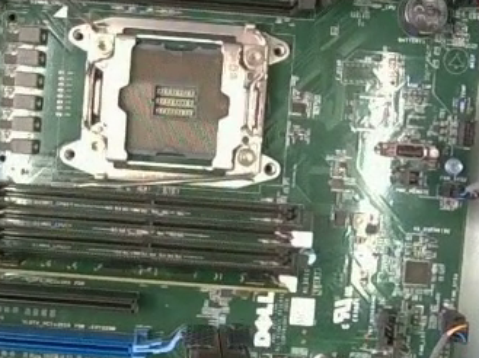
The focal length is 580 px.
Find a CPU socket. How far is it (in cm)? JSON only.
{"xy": [176, 89], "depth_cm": 26.8}
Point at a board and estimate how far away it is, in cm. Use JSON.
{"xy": [357, 319], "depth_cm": 27.3}
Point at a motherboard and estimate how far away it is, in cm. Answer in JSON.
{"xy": [137, 137], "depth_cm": 26.7}
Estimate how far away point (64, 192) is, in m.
0.267
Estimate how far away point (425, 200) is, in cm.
27.2
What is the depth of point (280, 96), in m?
0.271
